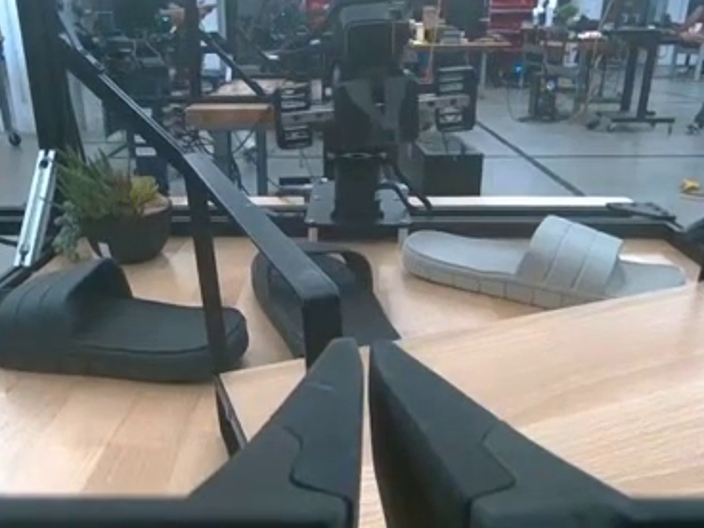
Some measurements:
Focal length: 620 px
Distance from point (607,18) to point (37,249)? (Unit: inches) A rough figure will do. 169 inches
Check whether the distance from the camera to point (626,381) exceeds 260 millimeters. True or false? True
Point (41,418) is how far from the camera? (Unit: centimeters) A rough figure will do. 40 centimeters
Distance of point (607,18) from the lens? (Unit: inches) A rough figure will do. 163 inches
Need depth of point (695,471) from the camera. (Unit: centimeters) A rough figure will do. 30 centimeters
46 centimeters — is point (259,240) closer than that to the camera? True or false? True
